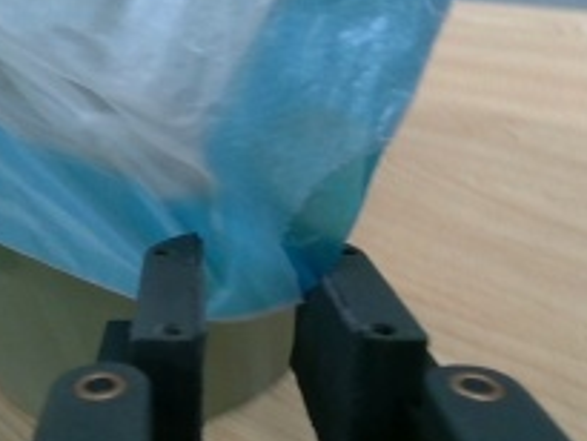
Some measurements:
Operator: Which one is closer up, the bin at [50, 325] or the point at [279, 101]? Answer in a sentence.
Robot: The nearer one is the point at [279, 101].
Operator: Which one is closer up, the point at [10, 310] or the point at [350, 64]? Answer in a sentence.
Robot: The nearer one is the point at [350, 64].
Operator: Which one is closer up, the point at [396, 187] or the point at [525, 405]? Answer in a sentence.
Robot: The nearer one is the point at [525, 405].
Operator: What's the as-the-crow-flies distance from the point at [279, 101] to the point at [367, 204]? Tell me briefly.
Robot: approx 25.0 centimetres
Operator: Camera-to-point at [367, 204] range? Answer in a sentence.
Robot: It's about 33.5 centimetres away.
